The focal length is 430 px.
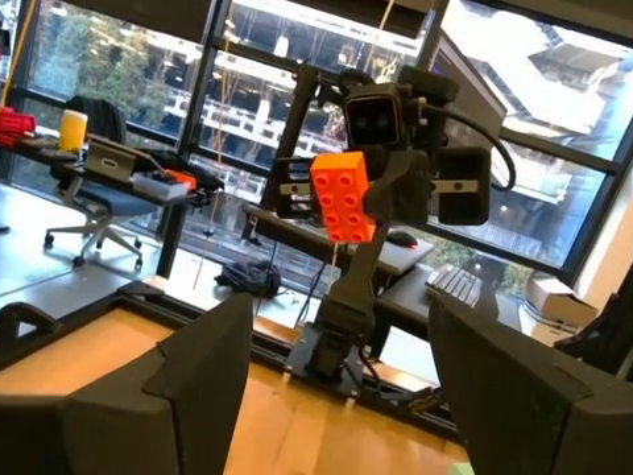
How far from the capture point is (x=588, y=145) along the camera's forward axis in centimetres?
332.2

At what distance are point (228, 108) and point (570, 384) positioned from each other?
3.717 meters

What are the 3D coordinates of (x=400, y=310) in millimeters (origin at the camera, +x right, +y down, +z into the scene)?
(202, 178, 1041)

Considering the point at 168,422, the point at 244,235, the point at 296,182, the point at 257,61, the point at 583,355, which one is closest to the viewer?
the point at 168,422

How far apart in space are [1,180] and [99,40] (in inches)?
58.61

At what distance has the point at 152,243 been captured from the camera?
351.7 cm

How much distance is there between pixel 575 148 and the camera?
333.7cm

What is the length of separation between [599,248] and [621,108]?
106.3cm

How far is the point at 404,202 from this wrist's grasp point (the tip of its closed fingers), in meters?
0.250

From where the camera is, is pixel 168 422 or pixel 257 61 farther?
pixel 257 61

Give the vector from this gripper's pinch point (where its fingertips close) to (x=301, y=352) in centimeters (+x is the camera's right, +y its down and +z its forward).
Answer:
(-3.4, 18.0, 62.8)

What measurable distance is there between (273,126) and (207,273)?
4.315 feet

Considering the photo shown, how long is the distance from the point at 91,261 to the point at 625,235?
3748 millimetres

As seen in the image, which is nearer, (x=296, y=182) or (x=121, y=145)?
(x=296, y=182)

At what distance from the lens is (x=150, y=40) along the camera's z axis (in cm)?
348.3

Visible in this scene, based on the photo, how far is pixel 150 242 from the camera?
11.581 ft

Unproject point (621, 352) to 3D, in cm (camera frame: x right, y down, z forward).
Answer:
(43.2, 16.4, 61.1)

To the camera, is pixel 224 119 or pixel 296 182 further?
pixel 224 119

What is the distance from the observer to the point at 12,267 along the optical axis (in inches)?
99.72

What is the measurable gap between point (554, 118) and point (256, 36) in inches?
95.44

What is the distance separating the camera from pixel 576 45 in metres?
3.200

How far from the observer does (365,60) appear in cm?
337.5

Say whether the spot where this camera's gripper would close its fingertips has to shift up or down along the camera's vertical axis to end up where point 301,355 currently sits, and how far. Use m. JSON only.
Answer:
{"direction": "down", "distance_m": 0.182}

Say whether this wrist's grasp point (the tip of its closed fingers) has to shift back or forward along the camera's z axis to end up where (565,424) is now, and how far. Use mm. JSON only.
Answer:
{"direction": "back", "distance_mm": 51}

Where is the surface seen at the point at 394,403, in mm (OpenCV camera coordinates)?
(126, 267, 687)

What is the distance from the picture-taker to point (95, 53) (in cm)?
354.5

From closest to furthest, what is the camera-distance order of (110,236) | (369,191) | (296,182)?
(369,191) → (296,182) → (110,236)
